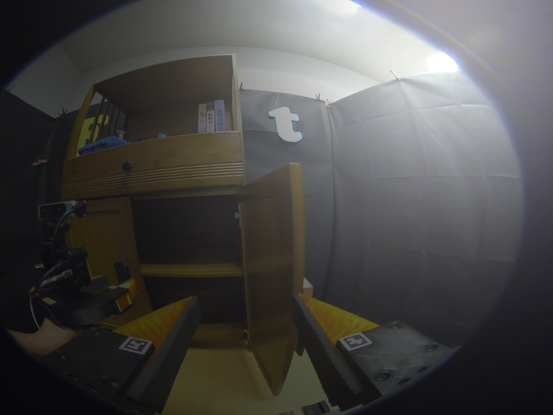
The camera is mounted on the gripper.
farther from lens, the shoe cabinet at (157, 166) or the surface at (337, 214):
surface at (337, 214)
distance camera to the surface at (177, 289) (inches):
28.3
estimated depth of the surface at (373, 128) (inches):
34.3
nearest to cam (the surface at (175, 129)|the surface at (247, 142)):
surface at (175, 129)
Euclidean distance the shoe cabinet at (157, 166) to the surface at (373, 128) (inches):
40.9
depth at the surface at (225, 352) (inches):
18.0
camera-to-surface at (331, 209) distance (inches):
44.3
